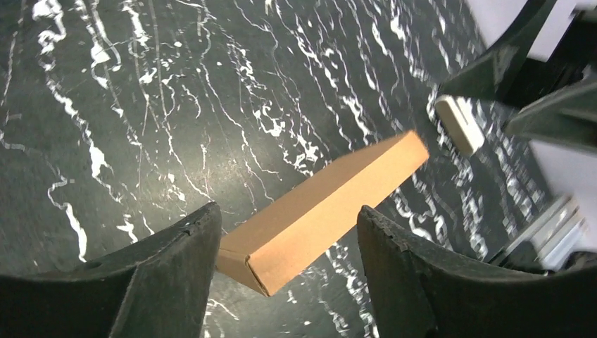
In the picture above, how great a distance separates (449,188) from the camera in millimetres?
488

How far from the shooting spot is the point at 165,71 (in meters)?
0.330

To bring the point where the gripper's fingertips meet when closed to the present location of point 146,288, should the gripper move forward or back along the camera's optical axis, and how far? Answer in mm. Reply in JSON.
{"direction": "back", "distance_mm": 76}

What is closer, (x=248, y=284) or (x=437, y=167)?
(x=248, y=284)

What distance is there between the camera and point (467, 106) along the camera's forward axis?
505 millimetres

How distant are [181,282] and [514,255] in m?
0.605

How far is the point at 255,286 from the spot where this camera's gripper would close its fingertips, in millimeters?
89

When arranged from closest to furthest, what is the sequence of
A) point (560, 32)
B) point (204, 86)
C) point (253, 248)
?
point (253, 248), point (204, 86), point (560, 32)

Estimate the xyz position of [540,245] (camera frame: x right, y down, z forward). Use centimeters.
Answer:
(46.6, 13.9, 56.6)

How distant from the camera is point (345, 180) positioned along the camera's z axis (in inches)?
9.97

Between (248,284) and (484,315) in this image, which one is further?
(248,284)

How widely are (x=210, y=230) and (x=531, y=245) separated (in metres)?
0.640

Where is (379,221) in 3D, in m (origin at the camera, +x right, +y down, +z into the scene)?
(0.032, 0.019, 0.115)

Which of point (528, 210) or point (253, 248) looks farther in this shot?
point (528, 210)

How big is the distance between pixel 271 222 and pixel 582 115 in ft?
0.792

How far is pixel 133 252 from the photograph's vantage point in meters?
0.085

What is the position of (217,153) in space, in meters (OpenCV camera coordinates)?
(-0.084, -0.020, 0.337)

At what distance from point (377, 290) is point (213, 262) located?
71mm

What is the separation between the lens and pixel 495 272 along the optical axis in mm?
66

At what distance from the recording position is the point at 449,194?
1.592 ft

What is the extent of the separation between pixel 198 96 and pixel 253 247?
202 millimetres

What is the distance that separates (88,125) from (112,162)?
4.2 centimetres

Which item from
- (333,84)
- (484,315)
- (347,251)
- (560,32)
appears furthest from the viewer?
(560,32)

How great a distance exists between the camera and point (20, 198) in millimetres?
256

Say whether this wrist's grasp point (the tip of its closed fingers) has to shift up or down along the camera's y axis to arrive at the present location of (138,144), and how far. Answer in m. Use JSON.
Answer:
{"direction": "up", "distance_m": 0.046}

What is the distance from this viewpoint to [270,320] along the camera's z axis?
0.326 metres

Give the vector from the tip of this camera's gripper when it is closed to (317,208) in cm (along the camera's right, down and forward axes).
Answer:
(2.0, 0.9, 7.8)
